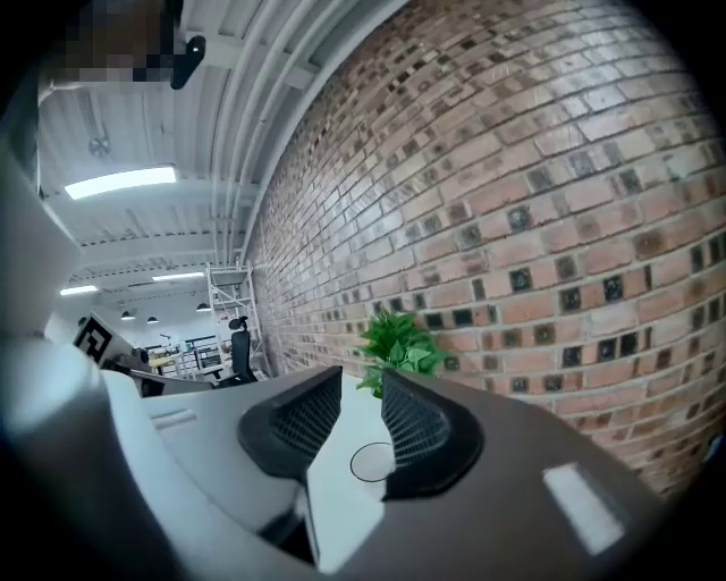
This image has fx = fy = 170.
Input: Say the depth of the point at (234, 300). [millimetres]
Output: 2022 mm
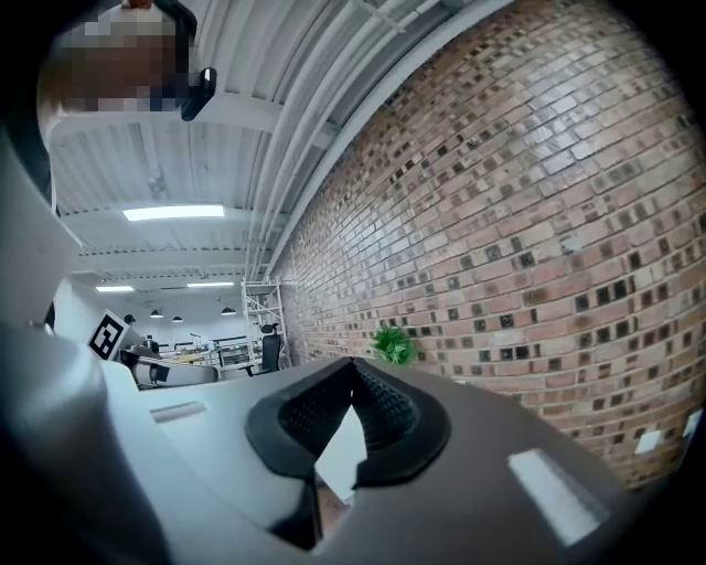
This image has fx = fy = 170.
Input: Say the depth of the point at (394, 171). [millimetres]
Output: 795 mm
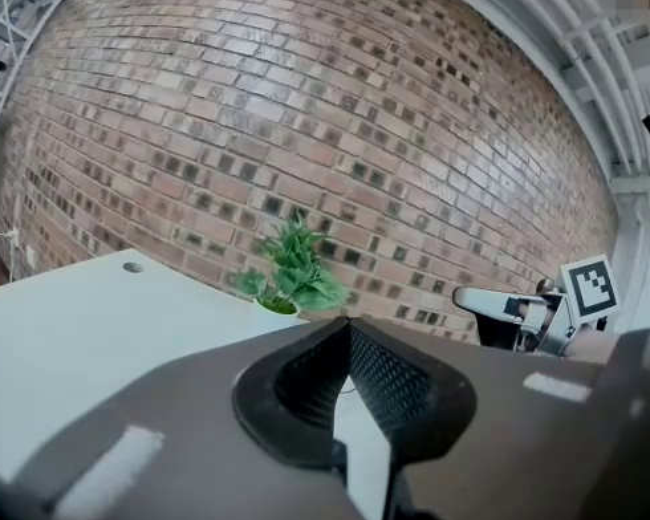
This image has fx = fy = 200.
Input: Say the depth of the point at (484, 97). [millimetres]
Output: 479 mm
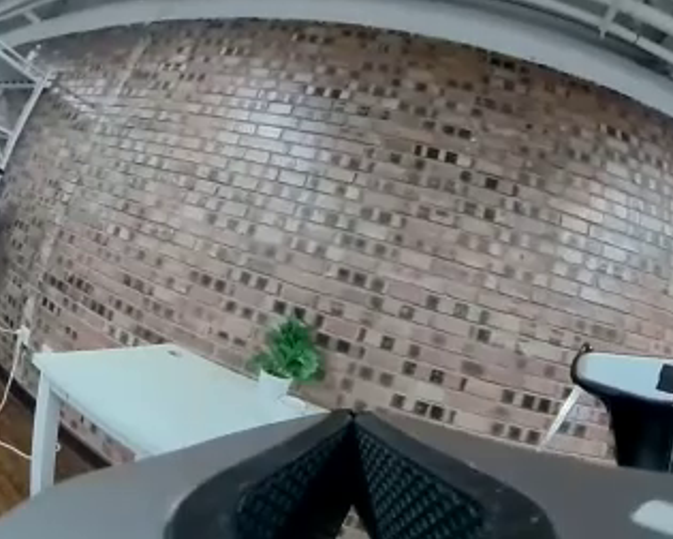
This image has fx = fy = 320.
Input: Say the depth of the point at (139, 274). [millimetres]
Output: 1278 mm
